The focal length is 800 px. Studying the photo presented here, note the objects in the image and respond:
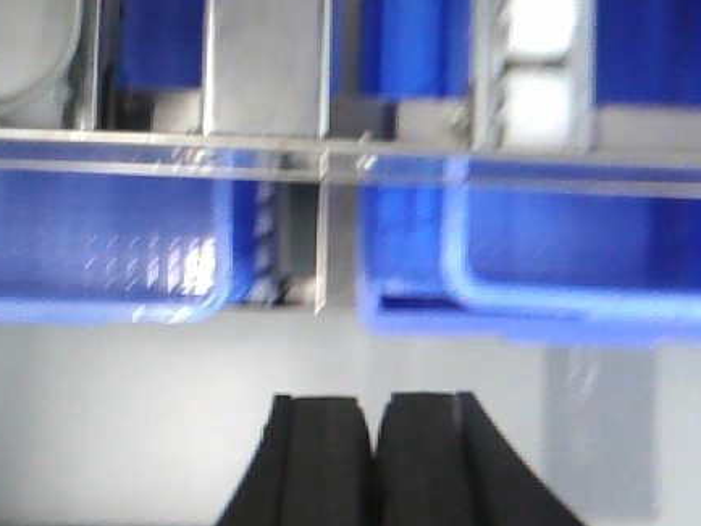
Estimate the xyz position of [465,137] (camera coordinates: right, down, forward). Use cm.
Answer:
(3.9, -4.3, 26.9)

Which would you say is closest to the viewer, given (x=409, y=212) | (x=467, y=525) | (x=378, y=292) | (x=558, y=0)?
(x=467, y=525)

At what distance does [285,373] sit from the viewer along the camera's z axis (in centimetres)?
93.2

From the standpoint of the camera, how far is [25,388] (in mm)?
948

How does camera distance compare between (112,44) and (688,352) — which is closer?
(112,44)

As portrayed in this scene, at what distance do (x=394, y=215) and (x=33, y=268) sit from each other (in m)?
0.429

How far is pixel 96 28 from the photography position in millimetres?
264

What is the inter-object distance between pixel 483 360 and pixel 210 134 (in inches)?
27.29

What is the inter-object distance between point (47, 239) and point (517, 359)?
54.5 cm

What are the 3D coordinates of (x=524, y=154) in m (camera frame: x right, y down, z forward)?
(0.057, -0.036, 0.261)

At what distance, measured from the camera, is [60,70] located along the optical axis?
257 mm

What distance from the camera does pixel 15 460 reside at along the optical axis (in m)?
0.960

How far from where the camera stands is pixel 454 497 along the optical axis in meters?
0.093

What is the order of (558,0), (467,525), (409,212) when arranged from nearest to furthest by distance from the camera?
(467,525) < (558,0) < (409,212)

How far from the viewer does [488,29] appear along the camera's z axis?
0.262 m

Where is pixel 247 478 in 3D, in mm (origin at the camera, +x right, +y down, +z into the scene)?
(-12, 26, 97)

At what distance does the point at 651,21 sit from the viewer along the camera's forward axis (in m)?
0.785

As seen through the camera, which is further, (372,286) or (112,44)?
(372,286)

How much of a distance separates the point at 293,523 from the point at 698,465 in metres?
0.973

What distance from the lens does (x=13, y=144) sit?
270 millimetres

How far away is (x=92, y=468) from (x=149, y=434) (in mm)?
80

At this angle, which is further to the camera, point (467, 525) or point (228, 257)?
point (228, 257)

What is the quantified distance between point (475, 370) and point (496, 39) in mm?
695
